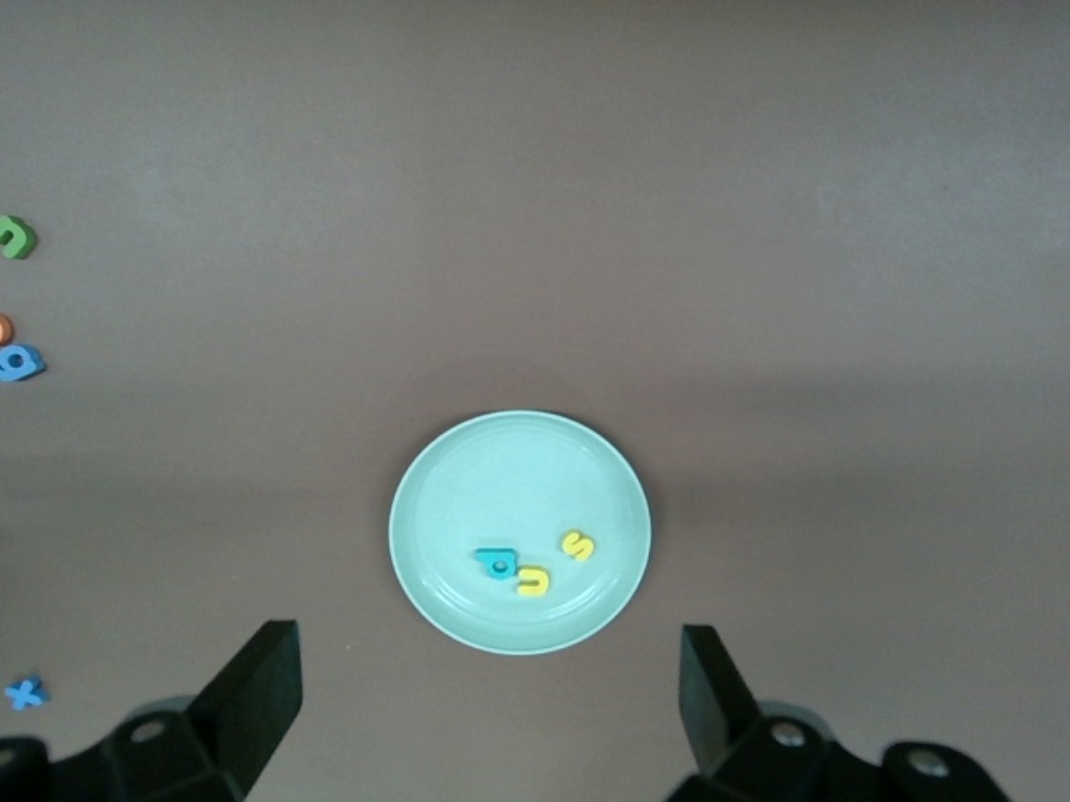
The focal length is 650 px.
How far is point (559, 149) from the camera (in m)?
0.46
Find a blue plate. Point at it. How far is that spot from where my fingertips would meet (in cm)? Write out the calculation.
Where the fingertips would meet: at (496, 639), depth ≈ 16.4 cm
Blue plate: at (510, 480), depth ≈ 50.3 cm
Forward = object depth − fingertip depth = 50.3 − 16.4 = 33.9 cm
Right of the fingertips ≈ -1.1 cm
Down from the fingertips ≈ 0.0 cm
Distance = √(forward² + right² + down²) = √(33.9² + (-1.1)² + 0.0²) = 33.9 cm
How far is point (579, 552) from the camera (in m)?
0.51
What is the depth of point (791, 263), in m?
0.47
